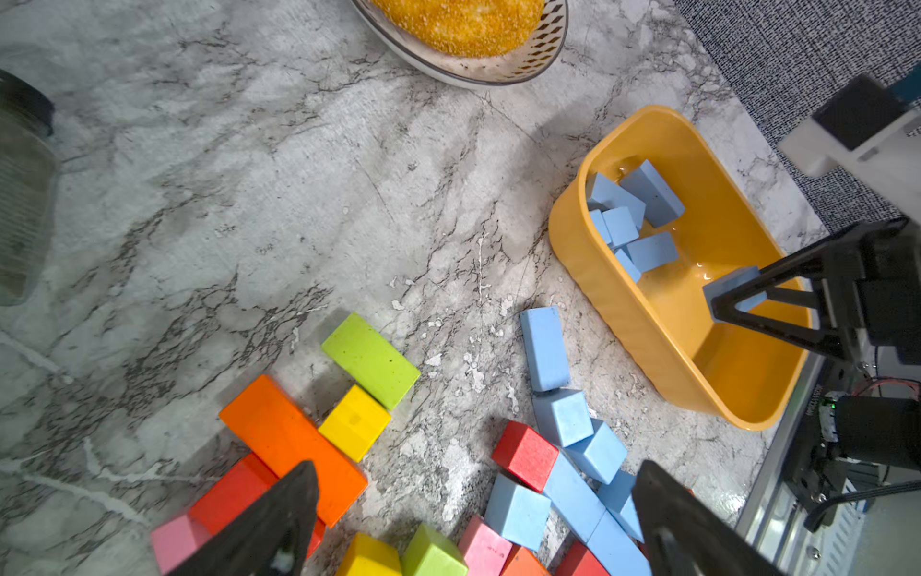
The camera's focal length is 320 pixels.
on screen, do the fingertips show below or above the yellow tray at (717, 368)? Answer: below
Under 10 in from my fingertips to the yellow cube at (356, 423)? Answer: yes
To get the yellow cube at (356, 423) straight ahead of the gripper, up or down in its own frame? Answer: down
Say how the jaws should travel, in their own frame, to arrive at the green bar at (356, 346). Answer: left: 2.8 in, down: 1.2 in and forward: 4.1 in
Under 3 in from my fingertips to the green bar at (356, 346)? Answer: no
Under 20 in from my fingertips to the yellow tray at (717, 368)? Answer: yes
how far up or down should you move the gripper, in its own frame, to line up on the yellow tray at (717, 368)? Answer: down: 4.3 in
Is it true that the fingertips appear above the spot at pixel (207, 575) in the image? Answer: yes
